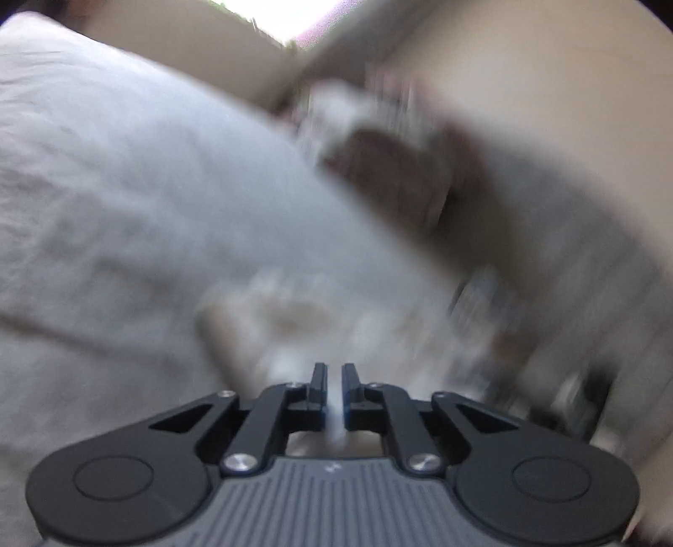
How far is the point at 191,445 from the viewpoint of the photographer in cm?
6.5

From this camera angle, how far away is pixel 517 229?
3.198 ft

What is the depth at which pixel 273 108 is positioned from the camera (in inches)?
71.94

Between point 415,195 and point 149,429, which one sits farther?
point 415,195

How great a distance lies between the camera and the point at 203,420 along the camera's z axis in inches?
3.09

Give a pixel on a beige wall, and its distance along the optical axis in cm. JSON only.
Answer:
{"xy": [547, 84], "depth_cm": 101.7}

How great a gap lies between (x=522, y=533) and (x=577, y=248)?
3.700ft

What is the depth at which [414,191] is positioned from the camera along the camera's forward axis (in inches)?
39.98

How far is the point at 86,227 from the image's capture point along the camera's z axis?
0.150 meters

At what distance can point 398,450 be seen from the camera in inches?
2.69

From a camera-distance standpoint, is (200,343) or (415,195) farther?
(415,195)

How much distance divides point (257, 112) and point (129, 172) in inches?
81.13

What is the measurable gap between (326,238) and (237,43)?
2040 mm

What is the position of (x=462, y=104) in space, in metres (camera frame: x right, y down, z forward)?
(0.721, -1.062, 1.397)

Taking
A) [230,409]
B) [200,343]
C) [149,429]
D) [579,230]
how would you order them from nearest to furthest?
[149,429] → [230,409] → [200,343] → [579,230]

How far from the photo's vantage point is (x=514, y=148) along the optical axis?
108.5cm

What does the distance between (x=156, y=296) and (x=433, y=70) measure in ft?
7.290

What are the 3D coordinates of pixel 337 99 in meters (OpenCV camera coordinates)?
(0.022, -0.727, 1.000)
